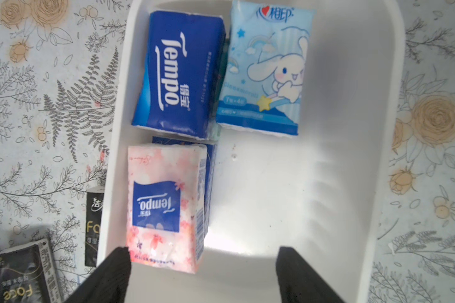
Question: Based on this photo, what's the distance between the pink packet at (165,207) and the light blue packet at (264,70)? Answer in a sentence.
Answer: It's about 9.9 centimeters.

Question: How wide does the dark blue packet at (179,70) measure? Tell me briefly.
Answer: Best guess: 4.6 centimeters.

